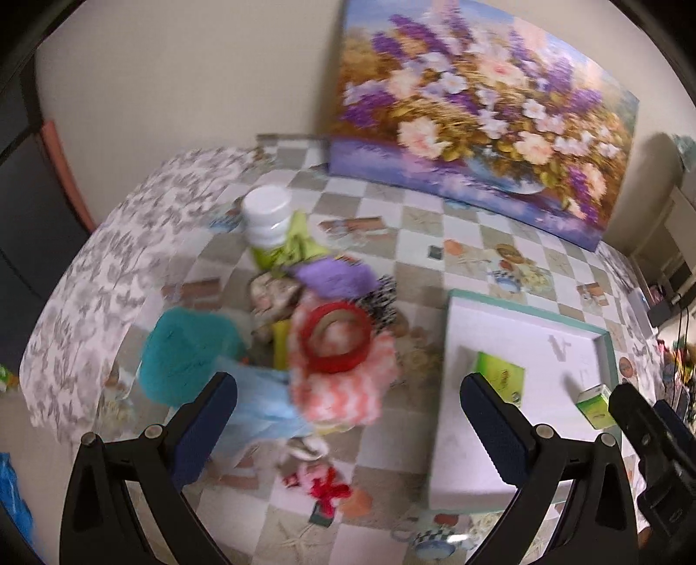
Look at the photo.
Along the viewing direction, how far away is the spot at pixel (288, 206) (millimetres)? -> 248 mm
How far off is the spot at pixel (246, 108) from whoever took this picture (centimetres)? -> 45.2 cm
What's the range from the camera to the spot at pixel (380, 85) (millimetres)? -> 325 mm
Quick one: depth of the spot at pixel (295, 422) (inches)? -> 7.0 in
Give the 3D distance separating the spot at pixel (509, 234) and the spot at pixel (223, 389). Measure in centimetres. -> 46.0 cm
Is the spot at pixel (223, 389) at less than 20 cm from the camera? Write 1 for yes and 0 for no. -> 1
